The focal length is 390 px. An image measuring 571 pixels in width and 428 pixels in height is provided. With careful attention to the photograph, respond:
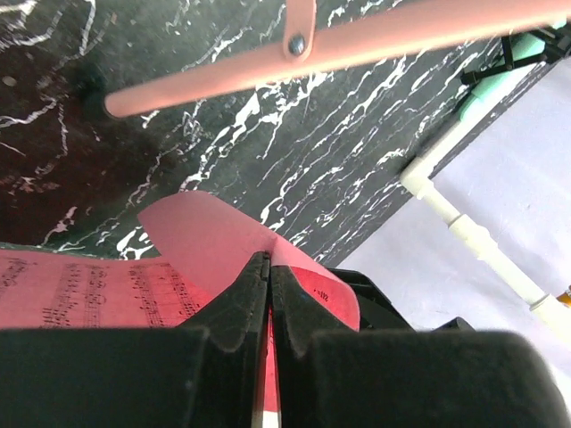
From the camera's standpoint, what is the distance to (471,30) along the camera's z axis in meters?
0.102

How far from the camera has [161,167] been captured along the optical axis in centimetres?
30.1

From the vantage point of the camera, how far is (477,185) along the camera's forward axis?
756 mm

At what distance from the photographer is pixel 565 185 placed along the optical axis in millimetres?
698

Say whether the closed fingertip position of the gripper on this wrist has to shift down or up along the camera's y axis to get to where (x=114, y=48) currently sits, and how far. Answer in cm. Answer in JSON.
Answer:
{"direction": "up", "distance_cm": 11.2}

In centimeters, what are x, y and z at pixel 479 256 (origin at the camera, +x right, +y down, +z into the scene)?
(27.6, 6.0, 55.3)

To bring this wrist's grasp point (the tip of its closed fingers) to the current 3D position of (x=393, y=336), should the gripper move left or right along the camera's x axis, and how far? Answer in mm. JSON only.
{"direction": "right", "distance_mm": 16}

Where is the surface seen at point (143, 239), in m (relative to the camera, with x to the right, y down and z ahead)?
(-0.132, 0.024, 0.352)

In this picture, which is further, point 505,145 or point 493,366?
point 505,145

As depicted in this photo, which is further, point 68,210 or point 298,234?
point 298,234

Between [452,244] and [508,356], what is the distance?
774 mm

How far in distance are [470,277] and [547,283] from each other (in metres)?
0.119

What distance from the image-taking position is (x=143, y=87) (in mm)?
188

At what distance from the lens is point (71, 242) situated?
30.0cm

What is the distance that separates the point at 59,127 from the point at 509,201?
74.6cm

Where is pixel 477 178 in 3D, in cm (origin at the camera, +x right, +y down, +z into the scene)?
(37.4, -6.8, 75.9)

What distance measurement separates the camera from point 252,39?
0.877ft

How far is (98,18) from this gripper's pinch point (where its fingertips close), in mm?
159

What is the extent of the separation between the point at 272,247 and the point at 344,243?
582 millimetres

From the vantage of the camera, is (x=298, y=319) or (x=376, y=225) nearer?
(x=298, y=319)

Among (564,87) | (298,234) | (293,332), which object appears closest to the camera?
(293,332)

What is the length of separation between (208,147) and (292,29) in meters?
0.202

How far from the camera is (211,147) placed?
321 mm

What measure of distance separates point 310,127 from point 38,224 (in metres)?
0.252

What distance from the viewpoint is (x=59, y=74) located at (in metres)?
0.205

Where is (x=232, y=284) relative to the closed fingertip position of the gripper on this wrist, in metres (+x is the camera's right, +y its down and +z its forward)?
(-0.008, 0.001, -0.041)

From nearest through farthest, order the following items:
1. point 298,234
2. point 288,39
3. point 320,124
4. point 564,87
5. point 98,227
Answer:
point 288,39 → point 98,227 → point 320,124 → point 298,234 → point 564,87
